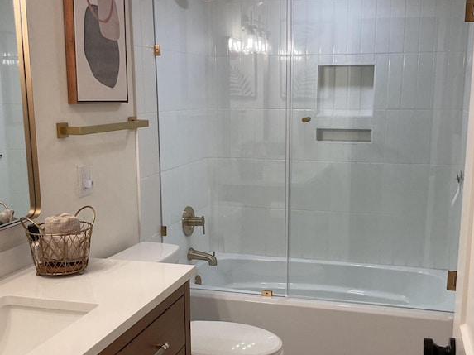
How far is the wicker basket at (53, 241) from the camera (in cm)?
182.7
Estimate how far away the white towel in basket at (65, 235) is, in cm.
183.7
